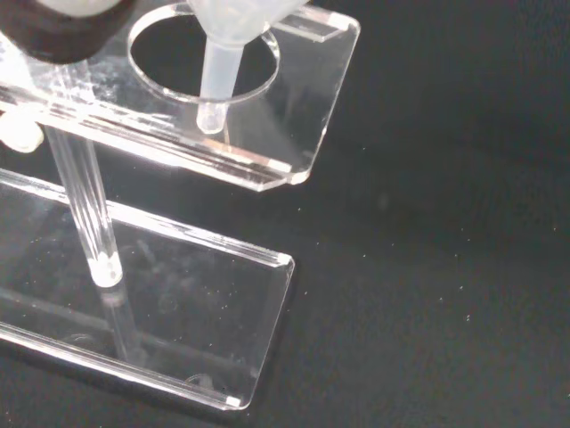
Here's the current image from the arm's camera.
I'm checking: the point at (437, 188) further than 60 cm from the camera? no
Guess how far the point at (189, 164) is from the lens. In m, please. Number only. 0.149
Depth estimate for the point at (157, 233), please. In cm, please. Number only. 33.5
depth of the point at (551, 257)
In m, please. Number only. 0.366
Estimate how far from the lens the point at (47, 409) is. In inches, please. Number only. 10.6
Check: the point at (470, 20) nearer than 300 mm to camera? no
